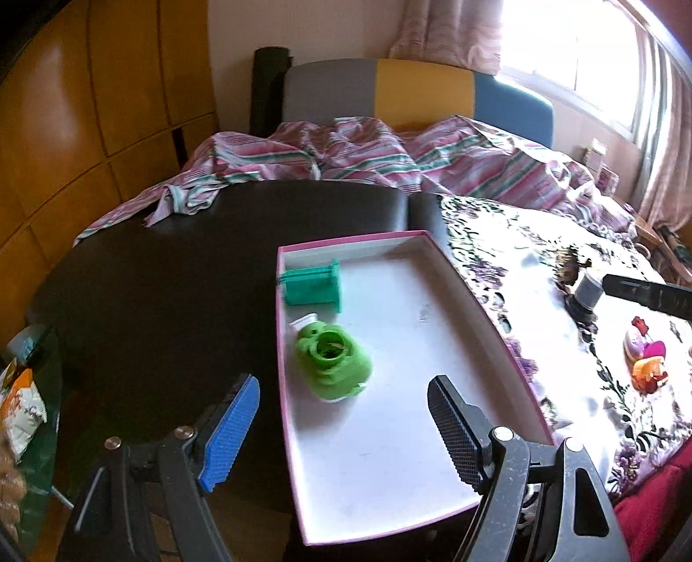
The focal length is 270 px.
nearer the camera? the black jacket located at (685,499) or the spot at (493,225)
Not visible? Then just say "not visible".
not visible
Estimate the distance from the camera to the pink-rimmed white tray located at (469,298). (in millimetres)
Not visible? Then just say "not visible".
258 millimetres
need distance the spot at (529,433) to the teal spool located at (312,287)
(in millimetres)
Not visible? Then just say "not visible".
244 millimetres
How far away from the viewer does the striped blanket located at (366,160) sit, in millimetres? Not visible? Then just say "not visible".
677 millimetres
